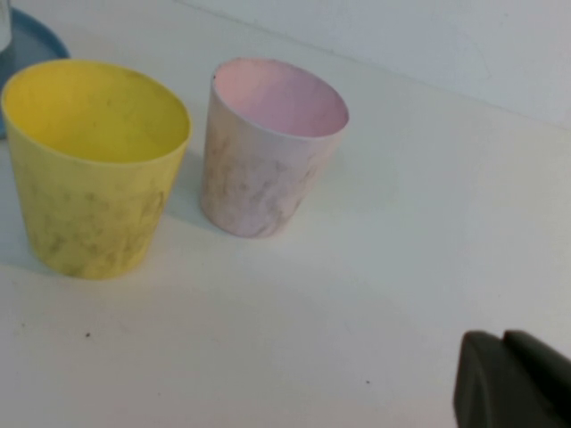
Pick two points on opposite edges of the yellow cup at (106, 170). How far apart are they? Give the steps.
Actual size ≈ 12.3 cm
Endpoints: (87, 61), (124, 273)
Size in the image = √((124 − 87)² + (273 − 61)²) = 215 px
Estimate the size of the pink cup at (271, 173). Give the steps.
Actual size ≈ 12.0 cm
Endpoints: (264, 236), (284, 63)
Size in the image = √((284 − 264)² + (236 − 63)²) = 174 px
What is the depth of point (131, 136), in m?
0.322
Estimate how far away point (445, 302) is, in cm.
40.1
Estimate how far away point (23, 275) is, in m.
0.310
